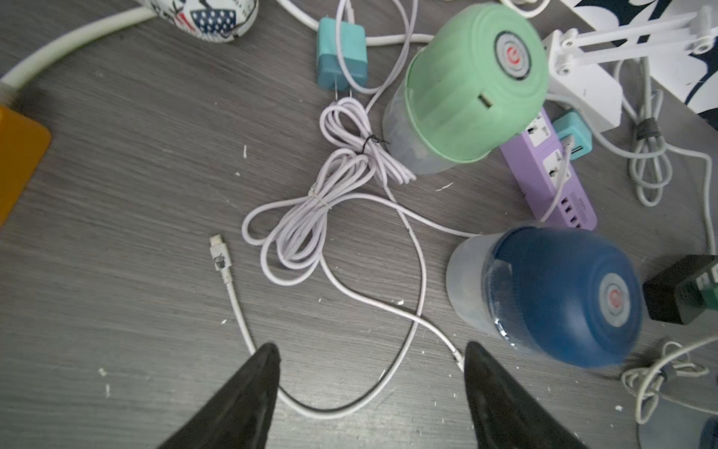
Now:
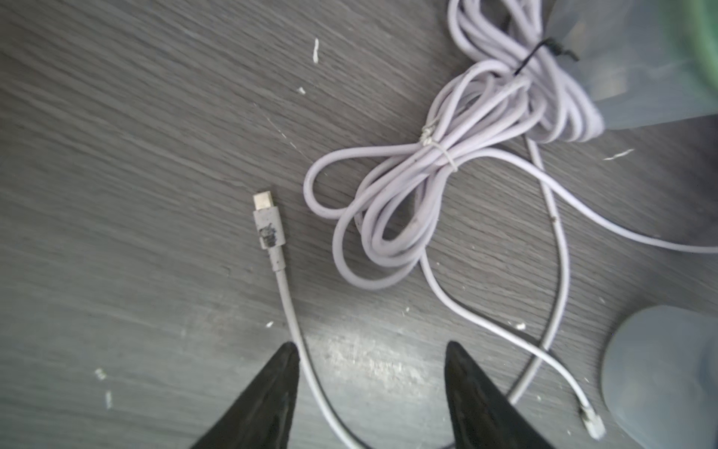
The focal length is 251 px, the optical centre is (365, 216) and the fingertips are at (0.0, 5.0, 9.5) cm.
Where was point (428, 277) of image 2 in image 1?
[328, 274]
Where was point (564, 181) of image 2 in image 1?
[412, 206]
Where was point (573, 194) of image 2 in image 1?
[418, 213]
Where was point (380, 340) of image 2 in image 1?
[302, 323]
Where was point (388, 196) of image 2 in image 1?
[291, 227]
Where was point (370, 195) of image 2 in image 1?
[280, 228]
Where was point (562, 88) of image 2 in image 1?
[381, 159]
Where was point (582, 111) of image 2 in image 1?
[396, 169]
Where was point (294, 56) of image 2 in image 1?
[232, 155]
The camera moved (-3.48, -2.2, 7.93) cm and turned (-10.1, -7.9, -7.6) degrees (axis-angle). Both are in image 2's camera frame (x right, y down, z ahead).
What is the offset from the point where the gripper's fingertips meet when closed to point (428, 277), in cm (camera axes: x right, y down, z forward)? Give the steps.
In image 1: (328, 274)
Lens distortion: small
Corrected for the turn = (328, 274) rotated by (10.1, 7.9, 7.6) degrees = (359, 225)
Shift in x = 359 − 428 = -69 px
Pixels from centre = 359 − 365 = -6 px
Depth = (focal length × move right − pixels from centre × move ahead) ÷ shift = (251 × (-3.48) − (-6) × 7.93) ÷ (-69) = (-873.48 − (-47.58)) ÷ (-69) = -825.9 ÷ (-69) = 12.0 cm
Right of the camera ≈ 3.0 cm
Down from the camera ≈ 2.7 cm
From the fingertips = (right, down, depth) − fingertips = (3.0, 2.7, 12.0) − (0.0, 5.0, 9.5) = (3.0, -2.3, 2.5) cm
Would the fingertips close on that exact spot? no
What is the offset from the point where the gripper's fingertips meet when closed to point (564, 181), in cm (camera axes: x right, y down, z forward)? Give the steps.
In image 1: (412, 206)
Lens distortion: small
Corrected for the turn = (412, 206) rotated by (10.1, 7.9, 7.6) degrees = (454, 169)
Shift in x = 454 − 564 = -110 px
Pixels from centre = 454 − 365 = 89 px
Depth = (focal length × move right − pixels from centre × move ahead) ÷ shift = (251 × (-3.48) − 89 × 7.93) ÷ (-110) = (-873.48 − 705.77) ÷ (-110) = -1579.25 ÷ (-110) = 14.4 cm
Right of the camera = (x − centre x) × depth ÷ focal length = (564 − 365) × 14.4 ÷ 251 = 11.4 cm
Down from the camera = (y − centre y) × depth ÷ focal length = (181 − 216) × 14.4 ÷ 251 = -2.0 cm
From the fingertips = (right, down, depth) − fingertips = (11.4, -2.0, 14.4) − (0.0, 5.0, 9.5) = (11.4, -7.0, 4.9) cm
Would the fingertips close on that exact spot? no
